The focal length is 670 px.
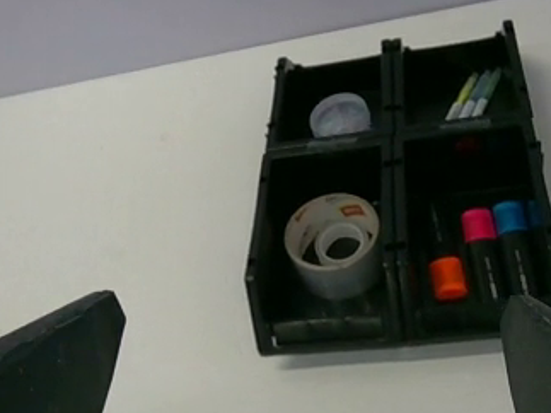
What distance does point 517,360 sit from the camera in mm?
133

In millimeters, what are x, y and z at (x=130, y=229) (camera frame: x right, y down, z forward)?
(-150, 24, 716)

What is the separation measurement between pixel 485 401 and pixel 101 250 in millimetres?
415

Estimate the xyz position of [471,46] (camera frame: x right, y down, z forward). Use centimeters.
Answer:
(20.6, -16.7, 69.0)

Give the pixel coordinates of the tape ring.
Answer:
[338,246]

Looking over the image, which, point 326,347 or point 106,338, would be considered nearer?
point 106,338

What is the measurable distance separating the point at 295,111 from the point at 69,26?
1.161 ft

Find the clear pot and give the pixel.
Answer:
(336, 118)

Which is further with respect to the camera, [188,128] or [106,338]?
[188,128]

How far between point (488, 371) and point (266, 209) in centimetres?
22.5

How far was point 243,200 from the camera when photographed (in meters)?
0.696

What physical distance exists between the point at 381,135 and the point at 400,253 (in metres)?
0.126

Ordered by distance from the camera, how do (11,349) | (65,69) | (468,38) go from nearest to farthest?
1. (11,349)
2. (468,38)
3. (65,69)

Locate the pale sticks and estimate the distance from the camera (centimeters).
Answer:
[473,94], 68.4 centimeters

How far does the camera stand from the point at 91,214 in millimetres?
748

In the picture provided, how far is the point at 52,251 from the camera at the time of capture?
2.390 ft

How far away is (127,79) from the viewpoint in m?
0.896

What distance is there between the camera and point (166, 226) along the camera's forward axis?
0.705 meters

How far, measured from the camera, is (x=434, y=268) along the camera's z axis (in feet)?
1.819

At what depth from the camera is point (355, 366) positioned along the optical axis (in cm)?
54.1
